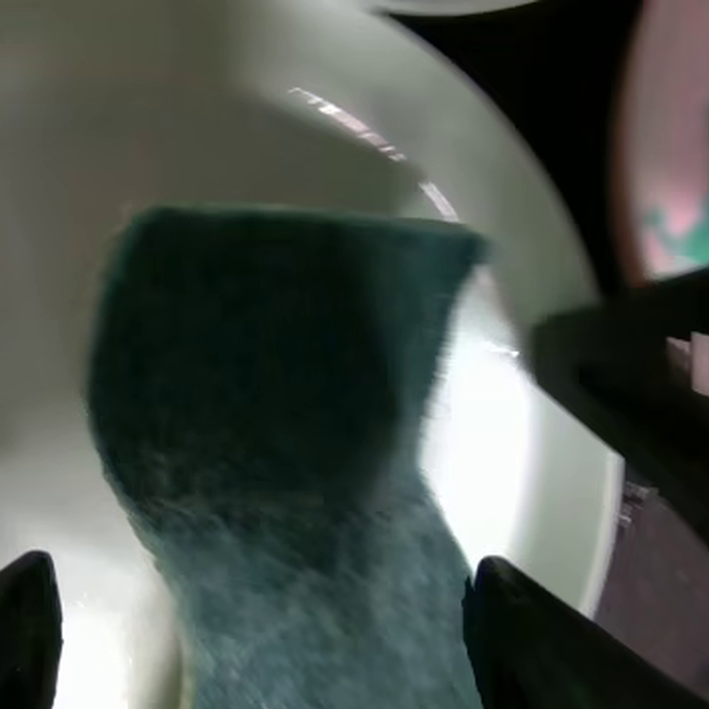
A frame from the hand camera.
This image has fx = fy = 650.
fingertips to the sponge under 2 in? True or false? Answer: True
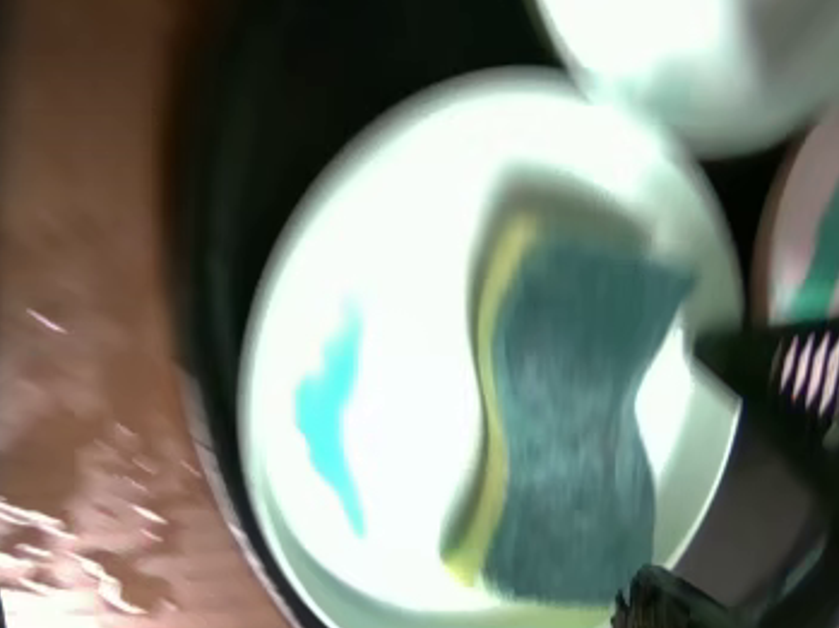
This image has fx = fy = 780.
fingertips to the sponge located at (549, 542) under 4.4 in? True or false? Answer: False
